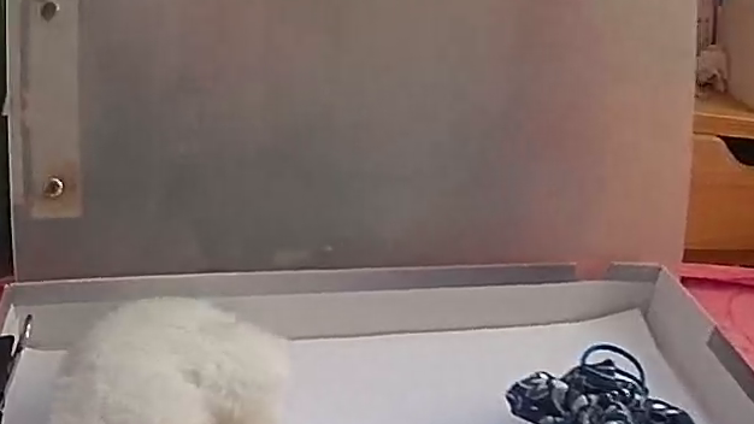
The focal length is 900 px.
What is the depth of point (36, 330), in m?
0.361
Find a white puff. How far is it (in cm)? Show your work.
Location: (170, 389)
Opposite edges: (58, 375), (278, 413)
Span in pixels = sqrt((278 - 58)**2 + (413 - 375)**2) = 223 px
Real span ~ 7.9 cm
Distance = focal length * real span / span in pixels = 900 * 7.9 / 223 = 31.9 cm
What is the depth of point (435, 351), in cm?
38.5
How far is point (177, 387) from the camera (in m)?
0.308
